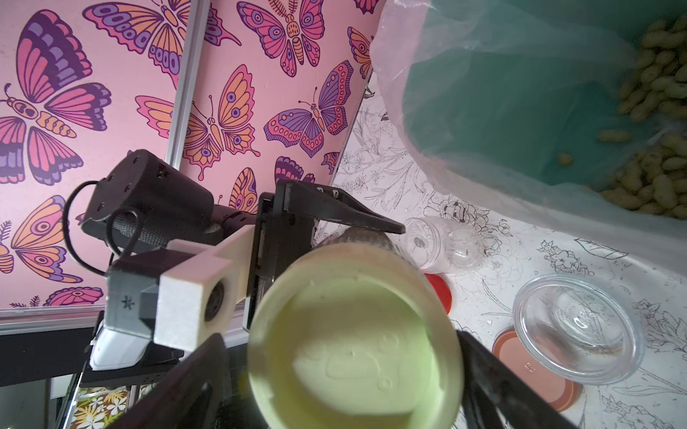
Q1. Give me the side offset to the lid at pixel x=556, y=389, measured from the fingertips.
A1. 24.2 cm to the right.

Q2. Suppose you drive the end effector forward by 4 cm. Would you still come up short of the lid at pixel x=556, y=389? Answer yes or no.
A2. Yes.

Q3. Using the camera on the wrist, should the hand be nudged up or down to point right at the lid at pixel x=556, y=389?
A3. Down.

